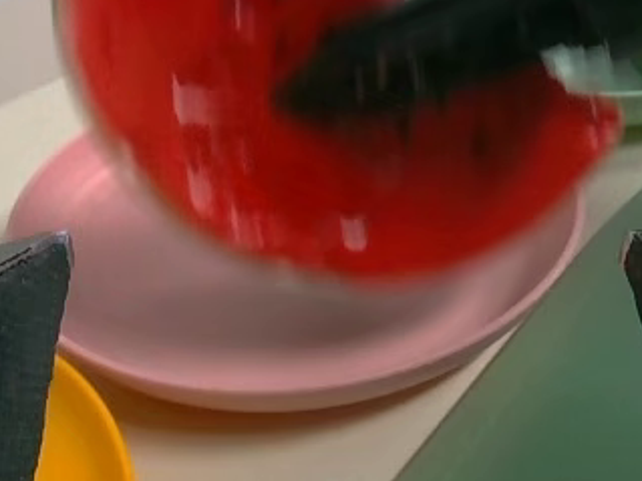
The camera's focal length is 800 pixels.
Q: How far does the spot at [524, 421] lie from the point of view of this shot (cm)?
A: about 21.4 cm
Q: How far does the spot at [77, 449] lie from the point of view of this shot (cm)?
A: about 20.5 cm
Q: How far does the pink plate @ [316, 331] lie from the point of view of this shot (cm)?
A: about 24.3 cm
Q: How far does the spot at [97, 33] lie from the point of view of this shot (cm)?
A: about 18.3 cm
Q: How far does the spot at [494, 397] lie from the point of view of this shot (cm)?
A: about 22.2 cm
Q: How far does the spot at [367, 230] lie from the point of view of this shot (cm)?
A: about 21.3 cm
